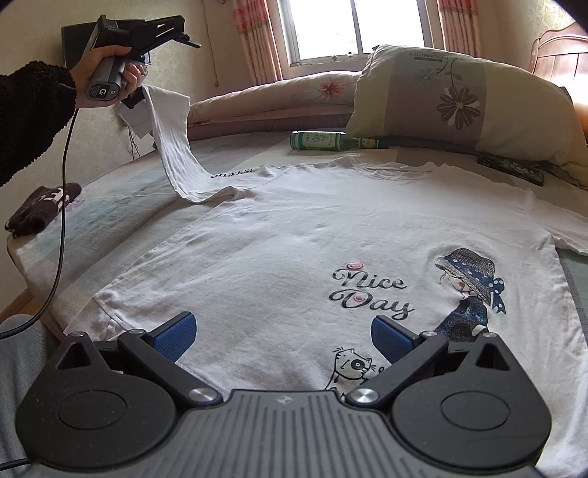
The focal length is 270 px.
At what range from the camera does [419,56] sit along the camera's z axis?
20.12 inches

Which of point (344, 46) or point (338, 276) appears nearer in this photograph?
point (338, 276)

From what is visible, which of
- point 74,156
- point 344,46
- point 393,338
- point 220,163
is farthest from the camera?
point 344,46

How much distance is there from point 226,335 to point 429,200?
1.004 feet

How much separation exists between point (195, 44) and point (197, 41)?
2529 mm

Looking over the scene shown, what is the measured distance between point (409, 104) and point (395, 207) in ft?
1.252

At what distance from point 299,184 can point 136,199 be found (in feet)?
1.245

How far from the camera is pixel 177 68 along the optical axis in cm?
191.9

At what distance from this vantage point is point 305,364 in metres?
0.168

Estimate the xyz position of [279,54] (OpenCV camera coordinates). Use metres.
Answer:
(-0.056, -2.002, 2.243)

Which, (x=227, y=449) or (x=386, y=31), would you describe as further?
(x=386, y=31)

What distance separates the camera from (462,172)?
39.2 cm

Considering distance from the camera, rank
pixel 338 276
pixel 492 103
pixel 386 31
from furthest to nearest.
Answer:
pixel 386 31, pixel 492 103, pixel 338 276

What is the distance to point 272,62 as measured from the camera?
2175 mm

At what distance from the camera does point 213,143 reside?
98.9 centimetres

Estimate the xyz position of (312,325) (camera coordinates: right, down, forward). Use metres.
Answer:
(0.020, 0.053, 0.196)

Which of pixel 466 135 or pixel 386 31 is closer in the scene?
pixel 466 135

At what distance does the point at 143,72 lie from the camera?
279 mm

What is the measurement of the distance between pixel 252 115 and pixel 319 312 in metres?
1.013

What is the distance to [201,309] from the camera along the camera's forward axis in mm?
226

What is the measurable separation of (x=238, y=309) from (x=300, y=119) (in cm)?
89.2

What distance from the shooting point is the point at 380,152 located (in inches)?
21.96

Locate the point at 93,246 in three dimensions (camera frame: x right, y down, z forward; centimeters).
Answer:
(-33.1, -1.0, 39.0)
